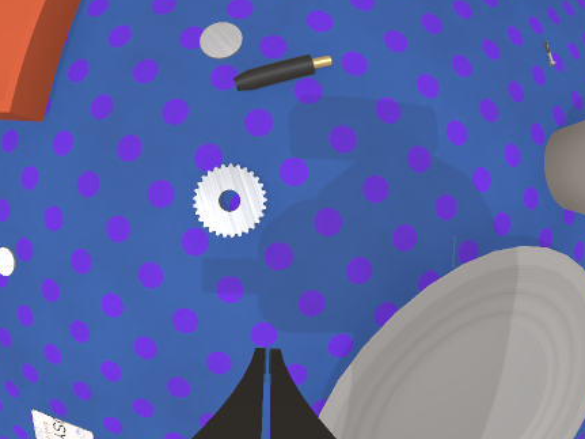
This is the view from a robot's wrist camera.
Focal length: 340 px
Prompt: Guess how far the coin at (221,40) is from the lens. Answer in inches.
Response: The coin at (221,40) sits about 6 inches away.

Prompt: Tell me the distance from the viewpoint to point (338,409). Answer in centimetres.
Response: About 16 centimetres.

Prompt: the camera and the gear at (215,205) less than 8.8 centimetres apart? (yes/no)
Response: no

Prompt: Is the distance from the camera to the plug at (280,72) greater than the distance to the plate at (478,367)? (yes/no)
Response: no

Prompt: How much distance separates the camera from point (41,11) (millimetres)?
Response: Close to 126 millimetres.

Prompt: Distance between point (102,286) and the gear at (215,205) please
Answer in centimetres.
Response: Straight line: 8 centimetres.

